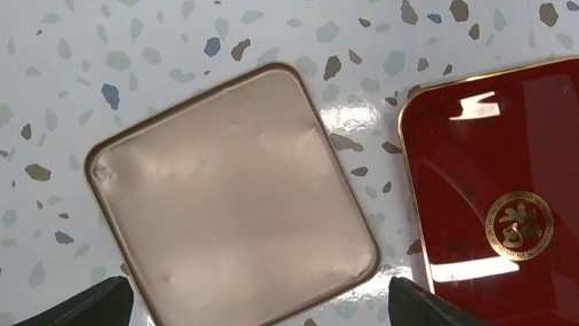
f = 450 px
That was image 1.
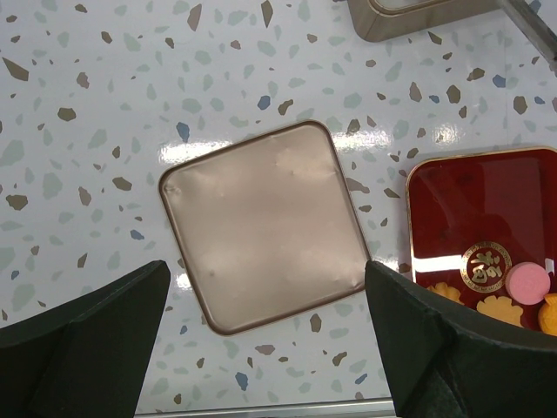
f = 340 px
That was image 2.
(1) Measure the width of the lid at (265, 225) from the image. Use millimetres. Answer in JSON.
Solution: {"answer_mm": 186}
